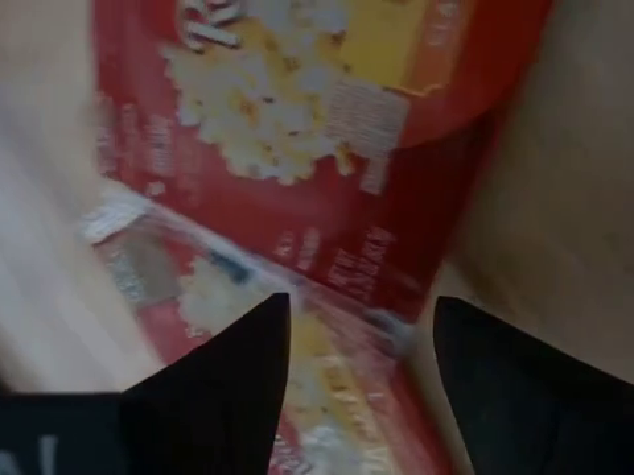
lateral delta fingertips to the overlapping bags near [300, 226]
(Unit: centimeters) left: 1.7
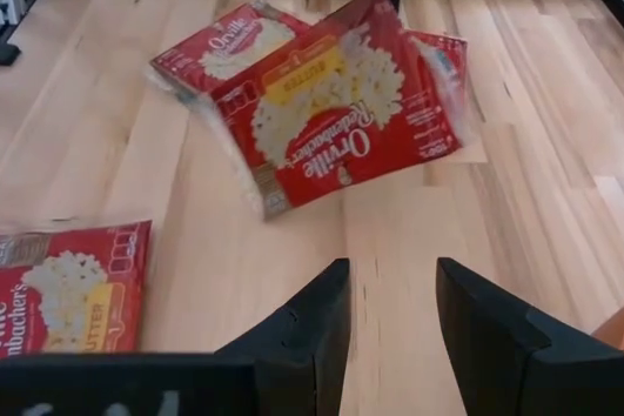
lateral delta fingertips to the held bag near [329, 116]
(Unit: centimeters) left: 3.2
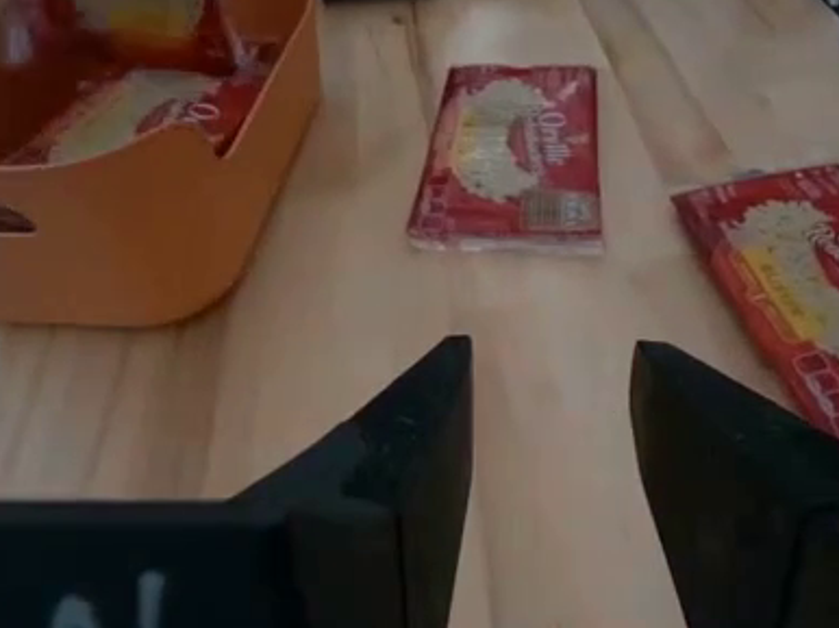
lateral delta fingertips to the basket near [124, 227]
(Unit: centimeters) left: 16.4
